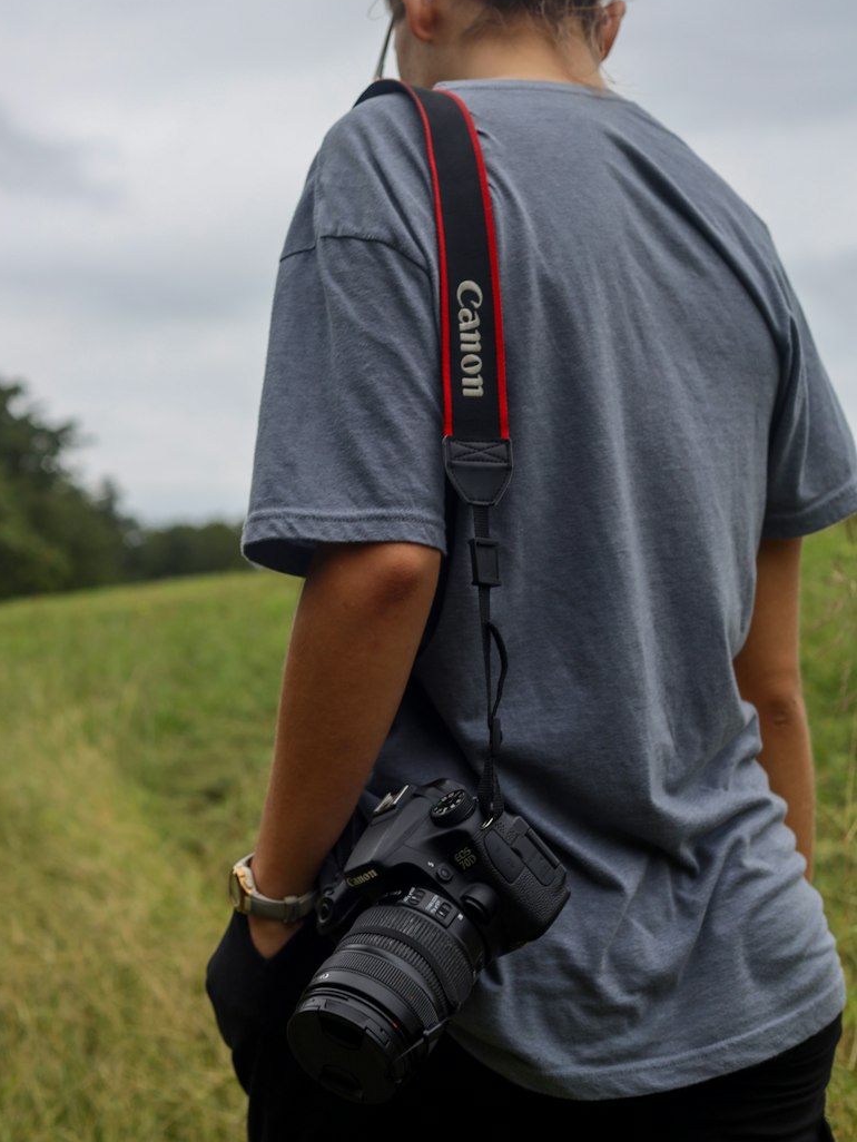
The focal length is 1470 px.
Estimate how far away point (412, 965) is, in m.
1.25
